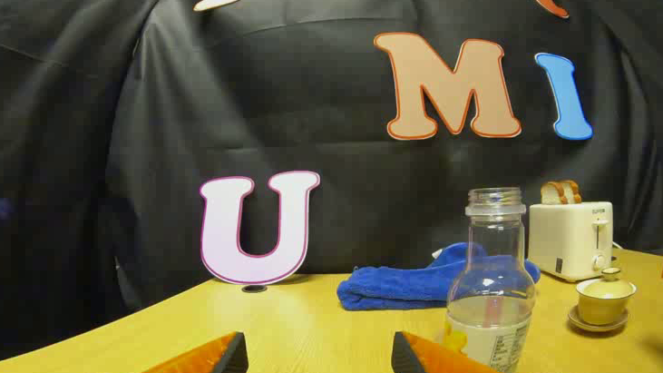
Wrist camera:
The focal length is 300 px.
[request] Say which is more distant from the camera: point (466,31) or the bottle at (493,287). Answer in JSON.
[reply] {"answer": "point (466,31)"}
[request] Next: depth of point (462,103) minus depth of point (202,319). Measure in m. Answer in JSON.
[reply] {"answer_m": 0.270}
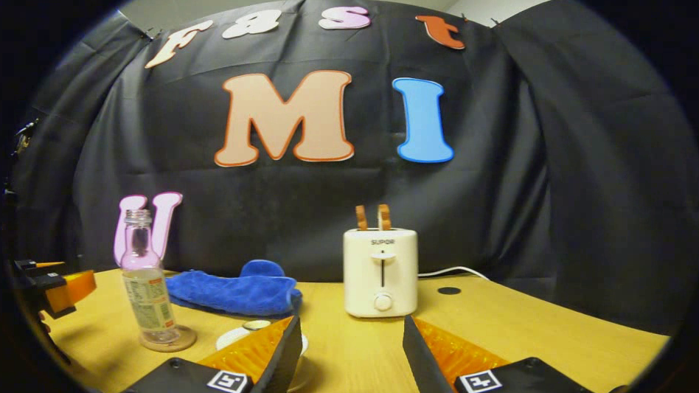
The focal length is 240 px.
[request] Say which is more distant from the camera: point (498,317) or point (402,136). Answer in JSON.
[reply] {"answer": "point (402,136)"}
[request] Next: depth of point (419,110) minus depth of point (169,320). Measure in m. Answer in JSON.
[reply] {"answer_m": 0.440}
